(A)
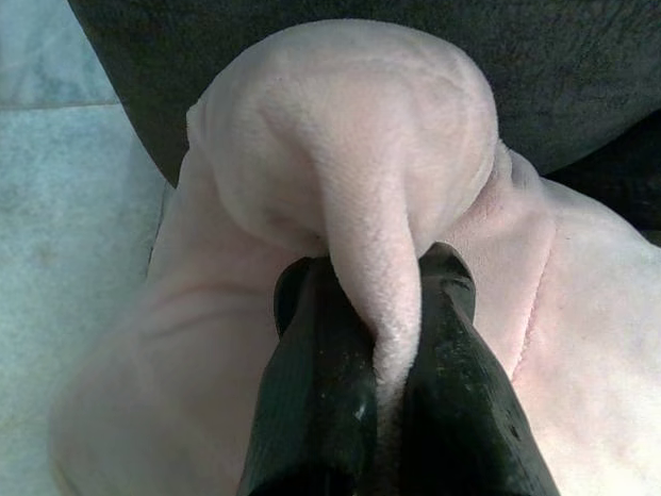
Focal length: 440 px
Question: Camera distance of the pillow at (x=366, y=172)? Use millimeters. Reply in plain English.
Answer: In this image, the depth of the pillow at (x=366, y=172) is roughly 60 mm.

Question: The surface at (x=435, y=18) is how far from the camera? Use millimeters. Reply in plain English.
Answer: From where the picture was taken, the surface at (x=435, y=18) is about 105 mm away.

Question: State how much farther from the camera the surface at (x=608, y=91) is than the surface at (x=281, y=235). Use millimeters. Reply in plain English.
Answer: Compared with the surface at (x=281, y=235), the surface at (x=608, y=91) is farther from the lens by 57 mm.

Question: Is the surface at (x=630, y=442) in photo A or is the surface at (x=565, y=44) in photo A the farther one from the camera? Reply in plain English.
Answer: Of the surface at (x=630, y=442) in photo A and the surface at (x=565, y=44) in photo A, the camera is farther from the surface at (x=565, y=44) in photo A.

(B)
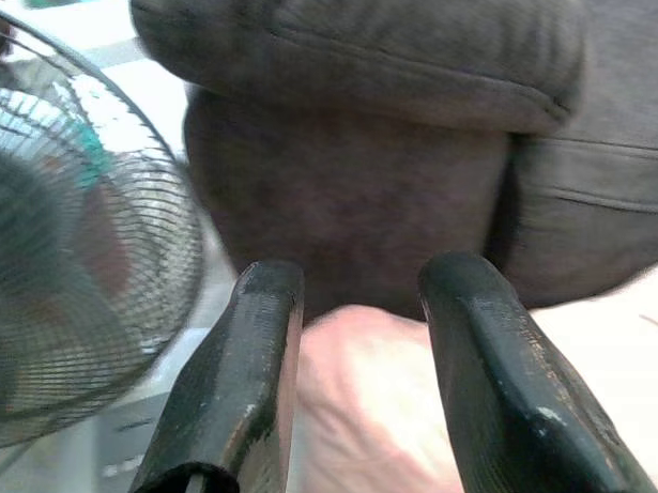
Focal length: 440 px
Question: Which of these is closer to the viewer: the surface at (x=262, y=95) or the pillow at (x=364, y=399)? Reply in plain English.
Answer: The surface at (x=262, y=95) and the pillow at (x=364, y=399) differ in depth, and the closer of them is the surface at (x=262, y=95).

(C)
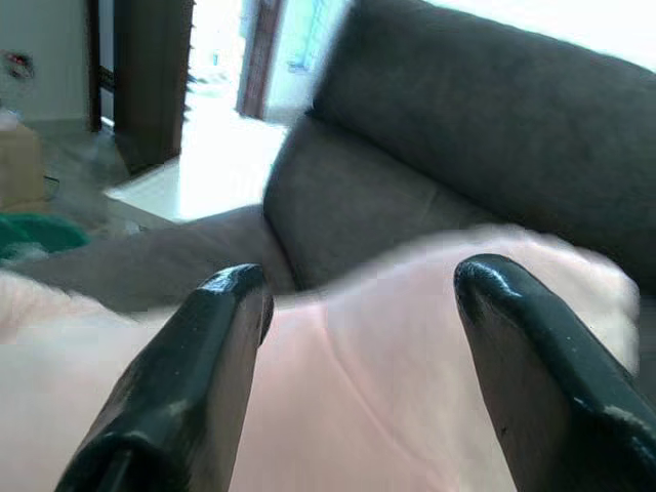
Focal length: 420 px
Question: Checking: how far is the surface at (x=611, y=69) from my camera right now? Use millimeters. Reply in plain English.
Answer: Seen from the camera, the surface at (x=611, y=69) lies at a depth of 469 mm.

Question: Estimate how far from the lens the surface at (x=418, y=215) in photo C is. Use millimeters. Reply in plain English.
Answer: In camera coordinates, the surface at (x=418, y=215) in photo C has a depth of 561 mm.

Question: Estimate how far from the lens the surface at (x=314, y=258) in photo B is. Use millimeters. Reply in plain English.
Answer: The distance from the camera to the surface at (x=314, y=258) in photo B is 334 mm.

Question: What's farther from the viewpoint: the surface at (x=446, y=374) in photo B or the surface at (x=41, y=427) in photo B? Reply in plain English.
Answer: As for the surface at (x=446, y=374) in photo B and the surface at (x=41, y=427) in photo B, the farther away is the surface at (x=41, y=427) in photo B.

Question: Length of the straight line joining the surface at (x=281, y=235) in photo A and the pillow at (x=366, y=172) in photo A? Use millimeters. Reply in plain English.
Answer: The estimated distance from the pillow at (x=366, y=172) in photo A to the surface at (x=281, y=235) in photo A is 28 mm.

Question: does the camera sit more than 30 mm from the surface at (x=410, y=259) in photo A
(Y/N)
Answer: Y.

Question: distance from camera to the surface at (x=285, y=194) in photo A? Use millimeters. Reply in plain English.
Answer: The surface at (x=285, y=194) in photo A appears at a camera distance of 71 mm.

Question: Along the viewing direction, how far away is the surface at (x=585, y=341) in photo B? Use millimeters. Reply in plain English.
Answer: The scene depth at the surface at (x=585, y=341) in photo B is 314 mm.

